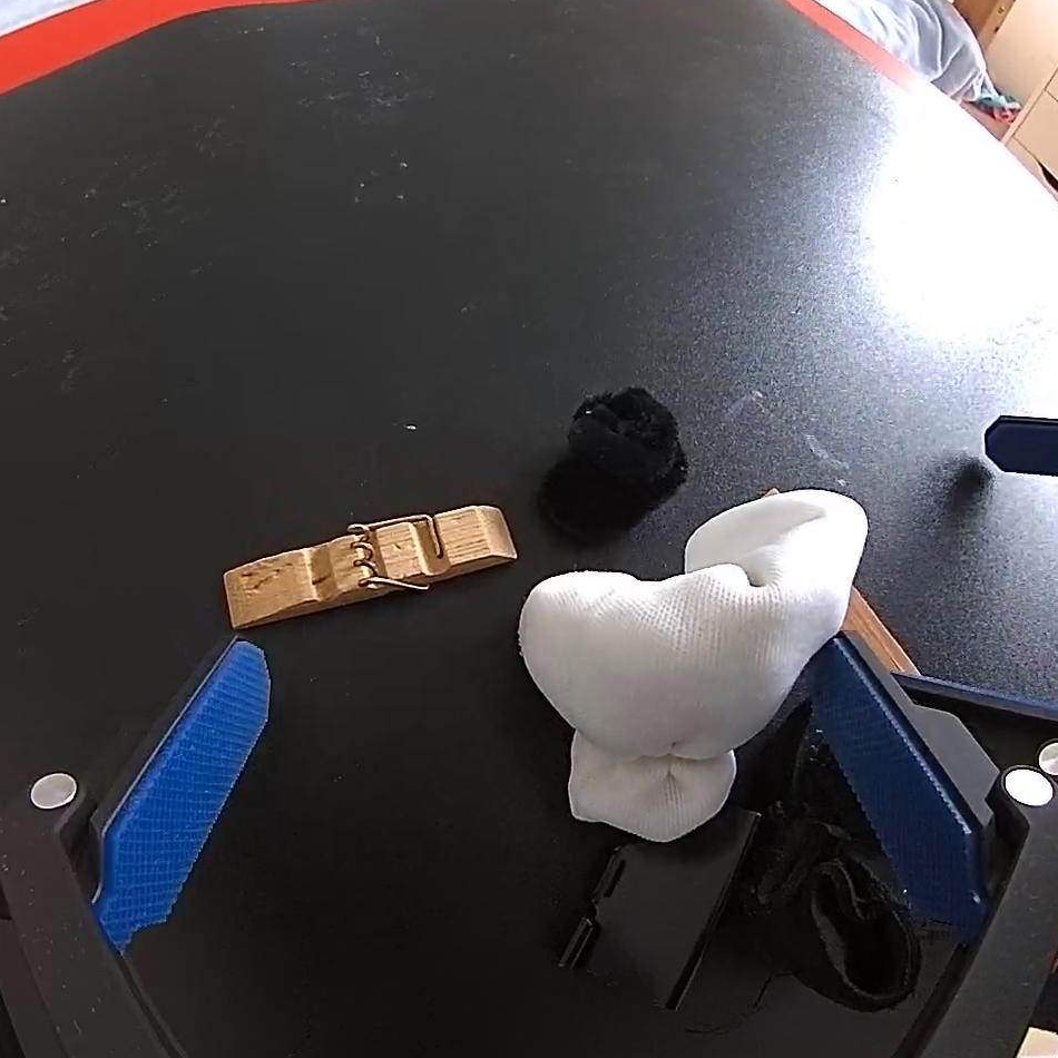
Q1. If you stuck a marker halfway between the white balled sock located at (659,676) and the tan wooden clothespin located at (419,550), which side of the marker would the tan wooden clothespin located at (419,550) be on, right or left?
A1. left

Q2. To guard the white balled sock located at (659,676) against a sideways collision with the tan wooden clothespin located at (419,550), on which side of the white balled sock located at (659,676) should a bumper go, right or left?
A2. left

